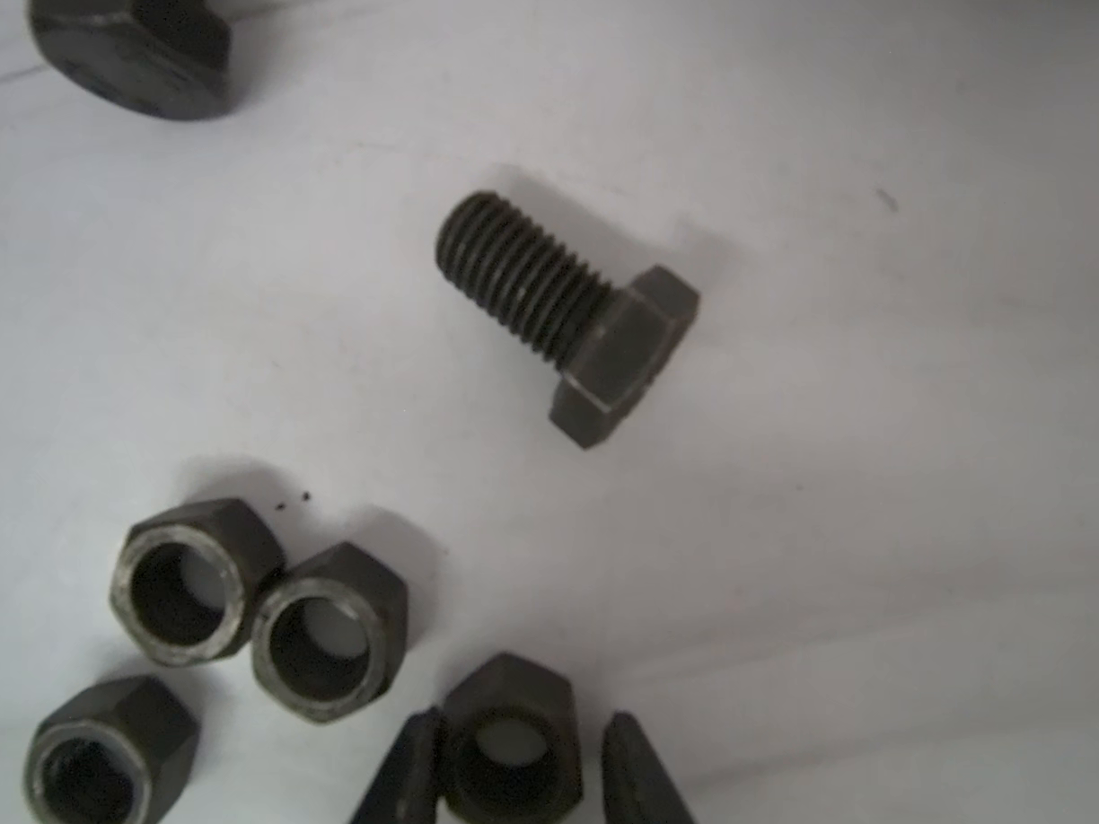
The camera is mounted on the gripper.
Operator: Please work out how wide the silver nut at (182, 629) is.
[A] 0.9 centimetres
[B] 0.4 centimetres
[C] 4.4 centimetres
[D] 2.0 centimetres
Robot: D
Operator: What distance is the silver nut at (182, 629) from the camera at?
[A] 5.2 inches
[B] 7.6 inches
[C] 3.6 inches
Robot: C
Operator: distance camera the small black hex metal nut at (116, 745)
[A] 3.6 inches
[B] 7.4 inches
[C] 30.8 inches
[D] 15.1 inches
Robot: A
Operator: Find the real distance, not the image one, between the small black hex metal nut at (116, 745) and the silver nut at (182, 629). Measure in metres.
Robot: 0.018 metres.
